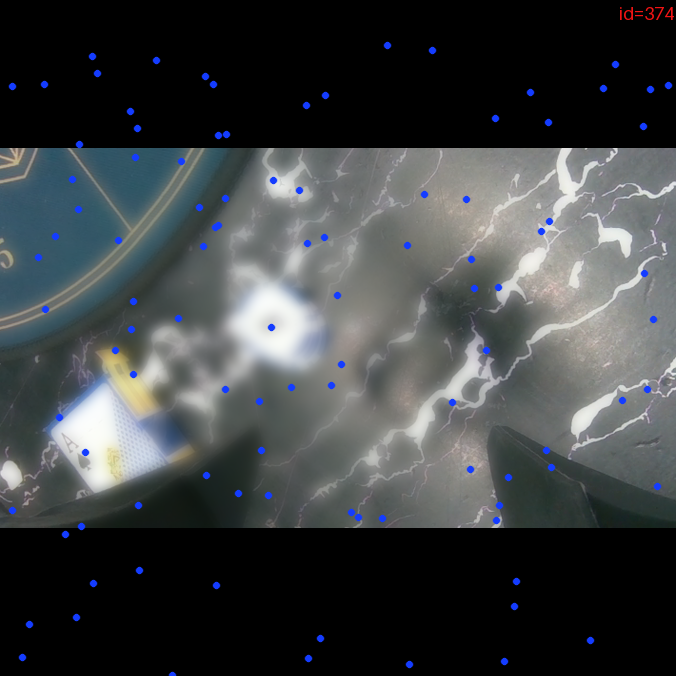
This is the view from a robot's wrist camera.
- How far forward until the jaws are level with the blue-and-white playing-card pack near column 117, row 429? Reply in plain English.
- Approximately 0.049 m.
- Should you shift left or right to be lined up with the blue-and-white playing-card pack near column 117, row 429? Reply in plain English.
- The blue-and-white playing-card pack near column 117, row 429? left.
